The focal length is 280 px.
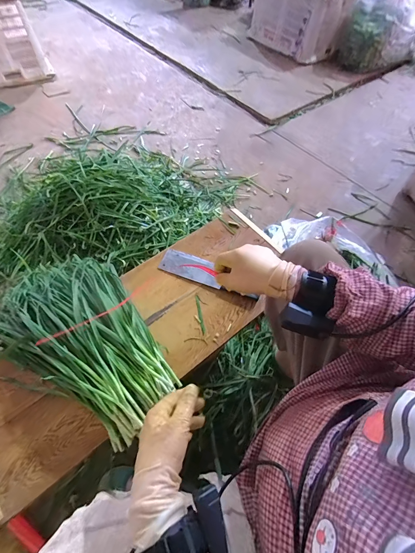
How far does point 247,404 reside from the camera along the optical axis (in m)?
0.758

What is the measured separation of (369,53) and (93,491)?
300.3 cm

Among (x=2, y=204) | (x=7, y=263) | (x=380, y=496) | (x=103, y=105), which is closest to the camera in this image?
(x=380, y=496)

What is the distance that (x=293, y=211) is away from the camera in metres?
1.244

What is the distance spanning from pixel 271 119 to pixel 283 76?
0.625 meters

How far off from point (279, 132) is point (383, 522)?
1.707 m

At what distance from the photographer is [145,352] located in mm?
566

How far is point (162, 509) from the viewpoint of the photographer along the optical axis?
286 mm

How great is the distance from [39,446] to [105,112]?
5.595ft

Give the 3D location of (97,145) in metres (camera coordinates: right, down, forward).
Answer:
(-0.541, -0.645, 1.387)

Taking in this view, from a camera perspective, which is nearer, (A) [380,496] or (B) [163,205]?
(A) [380,496]

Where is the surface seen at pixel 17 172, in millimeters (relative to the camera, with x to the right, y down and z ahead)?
(-849, -465, 1261)

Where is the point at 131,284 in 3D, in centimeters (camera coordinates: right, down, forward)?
(-19.0, 2.1, 70.1)

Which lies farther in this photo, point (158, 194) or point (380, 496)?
point (158, 194)

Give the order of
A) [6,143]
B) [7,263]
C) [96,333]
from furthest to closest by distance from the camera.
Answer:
[6,143] → [7,263] → [96,333]

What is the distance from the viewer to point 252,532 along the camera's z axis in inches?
13.93

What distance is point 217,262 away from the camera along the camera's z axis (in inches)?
18.99

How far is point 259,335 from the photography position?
86.4cm

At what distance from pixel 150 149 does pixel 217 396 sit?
1.193 meters

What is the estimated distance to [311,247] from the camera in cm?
54.1

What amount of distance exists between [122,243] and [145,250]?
0.081 meters

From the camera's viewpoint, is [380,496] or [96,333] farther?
[96,333]

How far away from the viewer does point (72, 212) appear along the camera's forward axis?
0.935 meters
